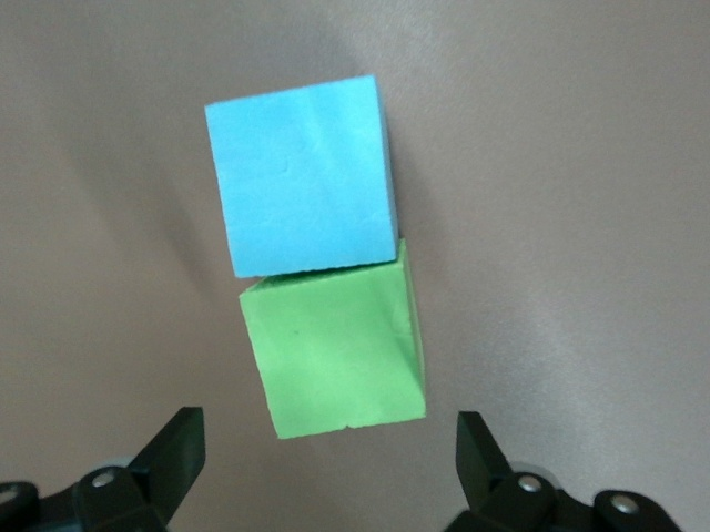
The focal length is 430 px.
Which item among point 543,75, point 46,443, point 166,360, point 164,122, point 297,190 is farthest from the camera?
point 46,443

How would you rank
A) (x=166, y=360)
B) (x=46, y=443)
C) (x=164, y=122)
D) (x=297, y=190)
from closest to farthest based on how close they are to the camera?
1. (x=297, y=190)
2. (x=164, y=122)
3. (x=166, y=360)
4. (x=46, y=443)

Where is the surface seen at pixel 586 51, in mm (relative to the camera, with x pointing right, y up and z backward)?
(96, 93, -180)

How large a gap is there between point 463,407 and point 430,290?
6.5cm

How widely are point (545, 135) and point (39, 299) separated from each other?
0.272 metres

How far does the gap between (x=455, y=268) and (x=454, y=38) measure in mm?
102

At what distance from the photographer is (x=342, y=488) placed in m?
0.240

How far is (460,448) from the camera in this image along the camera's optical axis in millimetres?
146

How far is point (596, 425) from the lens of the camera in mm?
216

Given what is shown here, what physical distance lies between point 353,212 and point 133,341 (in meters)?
0.160

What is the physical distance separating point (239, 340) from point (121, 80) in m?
0.139

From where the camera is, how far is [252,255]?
154 millimetres

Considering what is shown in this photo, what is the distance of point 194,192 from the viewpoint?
0.211 m

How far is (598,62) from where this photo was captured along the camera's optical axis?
0.180m

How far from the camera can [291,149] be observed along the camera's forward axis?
0.474 feet

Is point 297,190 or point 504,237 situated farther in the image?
point 504,237

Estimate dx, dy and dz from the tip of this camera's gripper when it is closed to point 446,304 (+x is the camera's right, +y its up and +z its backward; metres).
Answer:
(0.053, 0.046, -0.046)

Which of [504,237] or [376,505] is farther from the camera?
[376,505]

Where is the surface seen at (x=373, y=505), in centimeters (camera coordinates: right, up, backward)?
(0.8, -13.3, -24.1)

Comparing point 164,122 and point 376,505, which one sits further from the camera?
point 376,505

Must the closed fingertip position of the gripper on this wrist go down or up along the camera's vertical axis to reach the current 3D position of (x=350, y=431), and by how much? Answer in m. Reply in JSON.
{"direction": "down", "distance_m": 0.025}

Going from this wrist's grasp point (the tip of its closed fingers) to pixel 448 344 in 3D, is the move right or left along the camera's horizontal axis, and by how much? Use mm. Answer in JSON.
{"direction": "right", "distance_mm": 55}

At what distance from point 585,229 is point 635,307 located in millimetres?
45

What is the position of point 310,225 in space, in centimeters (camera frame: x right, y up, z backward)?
(-1.7, 1.6, -14.9)

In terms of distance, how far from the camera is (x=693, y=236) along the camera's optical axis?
0.628 feet

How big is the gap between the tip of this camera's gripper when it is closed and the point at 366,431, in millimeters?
73

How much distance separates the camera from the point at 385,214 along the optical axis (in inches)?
5.74
